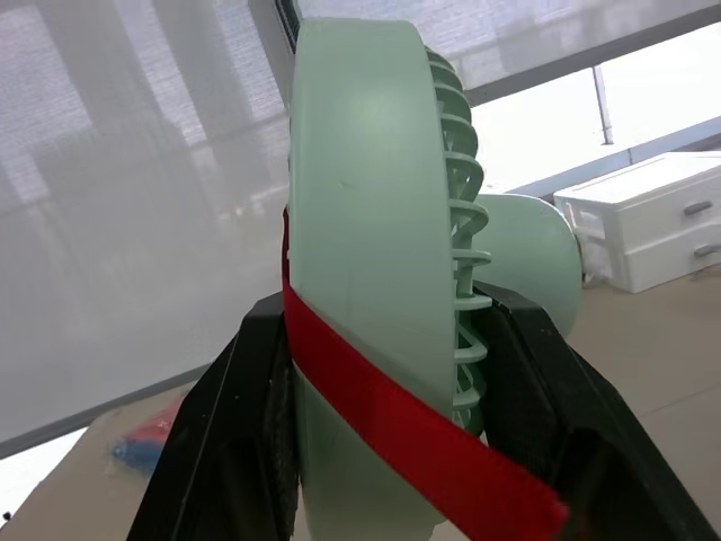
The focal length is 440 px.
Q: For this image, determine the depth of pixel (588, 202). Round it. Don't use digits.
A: Nineteen inches
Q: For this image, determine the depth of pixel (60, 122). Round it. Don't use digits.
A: Twenty-five inches
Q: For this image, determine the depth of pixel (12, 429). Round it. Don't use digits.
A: Twenty-seven inches
